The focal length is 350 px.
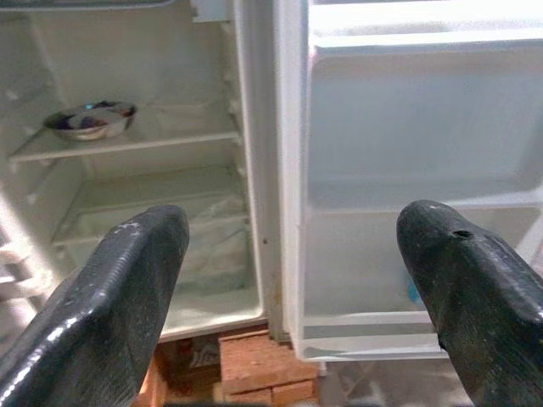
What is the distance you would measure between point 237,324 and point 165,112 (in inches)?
18.66

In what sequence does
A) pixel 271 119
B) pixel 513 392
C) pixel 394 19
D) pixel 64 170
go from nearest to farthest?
pixel 513 392
pixel 394 19
pixel 271 119
pixel 64 170

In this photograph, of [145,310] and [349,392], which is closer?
[145,310]

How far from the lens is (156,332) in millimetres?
78

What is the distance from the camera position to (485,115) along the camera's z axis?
42.5 cm

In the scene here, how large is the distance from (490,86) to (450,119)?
54 millimetres

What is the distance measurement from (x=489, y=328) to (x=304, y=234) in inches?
15.87

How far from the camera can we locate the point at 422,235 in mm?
89

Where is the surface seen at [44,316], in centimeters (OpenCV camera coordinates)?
(-3.8, 1.9, 5.7)

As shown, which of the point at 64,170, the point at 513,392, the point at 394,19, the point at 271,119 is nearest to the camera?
the point at 513,392

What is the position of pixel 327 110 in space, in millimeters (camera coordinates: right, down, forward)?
(61, -105, 391)

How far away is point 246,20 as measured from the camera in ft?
1.31

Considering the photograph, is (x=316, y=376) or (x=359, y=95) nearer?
(x=359, y=95)

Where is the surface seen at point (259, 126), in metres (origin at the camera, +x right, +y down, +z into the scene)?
(-0.020, -0.105, 0.476)

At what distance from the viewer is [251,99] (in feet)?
1.52

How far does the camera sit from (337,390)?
0.87 m

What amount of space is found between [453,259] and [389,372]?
969mm

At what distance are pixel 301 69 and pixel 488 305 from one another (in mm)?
318

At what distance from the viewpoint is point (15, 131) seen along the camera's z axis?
1.921 feet

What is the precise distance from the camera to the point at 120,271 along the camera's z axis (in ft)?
0.21

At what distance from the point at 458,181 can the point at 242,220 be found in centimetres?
40.0

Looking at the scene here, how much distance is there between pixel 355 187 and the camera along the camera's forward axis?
0.47m
